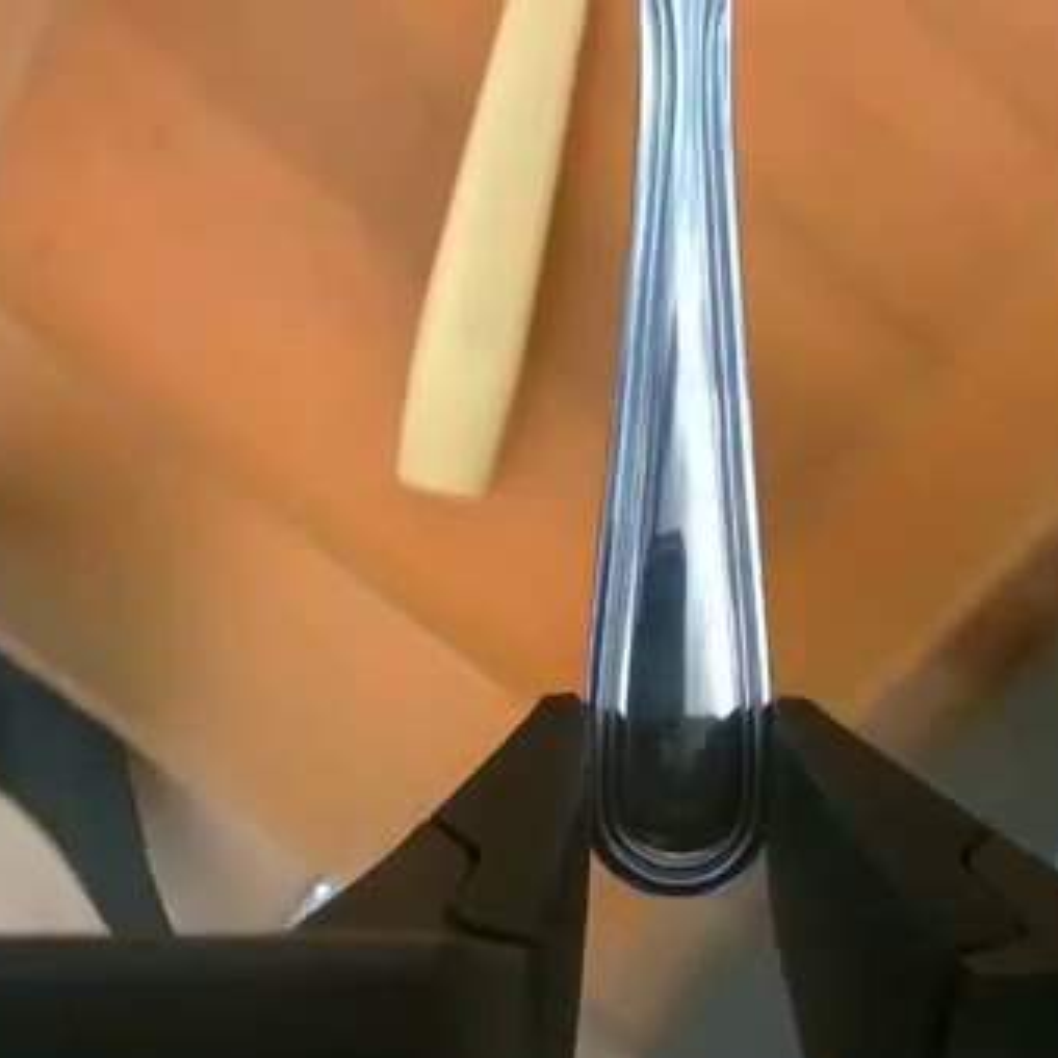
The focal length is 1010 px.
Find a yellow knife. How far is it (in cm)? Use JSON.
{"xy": [497, 254], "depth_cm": 17.8}
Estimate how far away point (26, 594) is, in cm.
23.2
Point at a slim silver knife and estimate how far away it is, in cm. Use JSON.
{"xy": [669, 372], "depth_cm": 11.1}
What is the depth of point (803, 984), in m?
0.088
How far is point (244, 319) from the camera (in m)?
0.202
